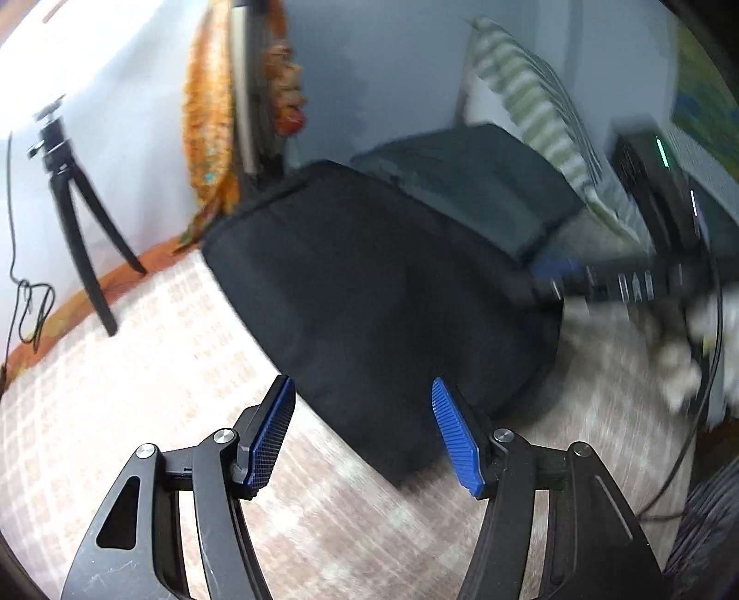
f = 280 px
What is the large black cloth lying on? A checked bed cover
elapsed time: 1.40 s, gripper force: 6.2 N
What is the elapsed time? 1.40 s
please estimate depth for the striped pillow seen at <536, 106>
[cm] 39.1
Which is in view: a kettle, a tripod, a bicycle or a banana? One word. Tripod
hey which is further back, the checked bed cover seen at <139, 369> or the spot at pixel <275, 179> spot at pixel <275, 179>
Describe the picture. A gripper with blue pads faces a black cloth item spread on a pale checked bed cover, with a small stand, an orange patterned fabric and a striped pillow behind it.
